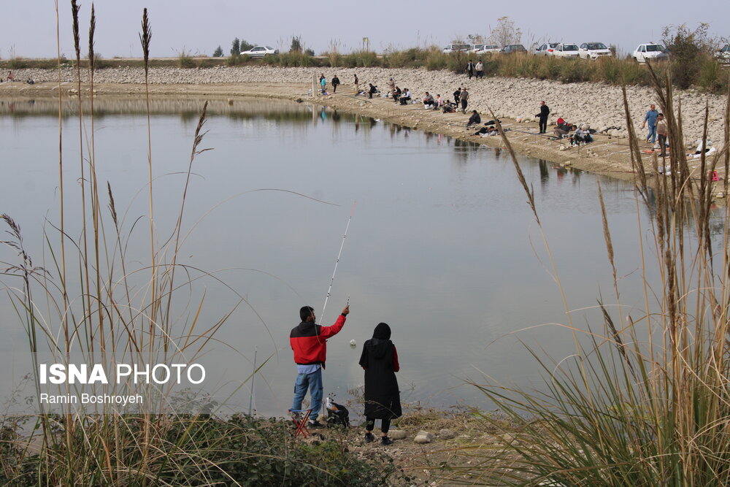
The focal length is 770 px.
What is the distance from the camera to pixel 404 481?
460cm

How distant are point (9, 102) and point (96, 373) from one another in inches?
2276

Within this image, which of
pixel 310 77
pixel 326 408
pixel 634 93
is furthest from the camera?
pixel 310 77

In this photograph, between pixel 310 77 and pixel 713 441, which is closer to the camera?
pixel 713 441

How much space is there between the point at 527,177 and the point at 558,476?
18879mm

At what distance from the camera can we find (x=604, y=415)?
2.68 m

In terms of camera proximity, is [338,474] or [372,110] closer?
[338,474]

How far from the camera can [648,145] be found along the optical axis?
21.7 meters

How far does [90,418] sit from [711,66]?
1061 inches

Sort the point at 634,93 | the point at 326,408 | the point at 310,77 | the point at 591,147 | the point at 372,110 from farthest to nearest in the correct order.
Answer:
the point at 310,77, the point at 372,110, the point at 634,93, the point at 591,147, the point at 326,408

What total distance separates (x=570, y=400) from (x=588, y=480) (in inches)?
13.3

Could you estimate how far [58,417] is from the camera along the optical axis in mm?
3145

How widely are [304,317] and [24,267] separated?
369cm

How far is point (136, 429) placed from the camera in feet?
9.87

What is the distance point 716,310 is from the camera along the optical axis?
9.15 ft

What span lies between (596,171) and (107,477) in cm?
2084

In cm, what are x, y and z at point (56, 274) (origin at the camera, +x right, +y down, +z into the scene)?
(-425, 42, 1057)

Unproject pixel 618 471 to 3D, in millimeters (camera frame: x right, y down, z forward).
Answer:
(848, 761, 2562)

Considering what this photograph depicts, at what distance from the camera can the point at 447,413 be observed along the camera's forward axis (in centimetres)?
714

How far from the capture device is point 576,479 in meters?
2.57

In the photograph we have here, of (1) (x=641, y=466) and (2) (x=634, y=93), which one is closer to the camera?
(1) (x=641, y=466)

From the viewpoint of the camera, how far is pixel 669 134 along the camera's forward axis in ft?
7.86

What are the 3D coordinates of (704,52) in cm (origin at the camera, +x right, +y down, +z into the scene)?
(1253, -704, 2831)
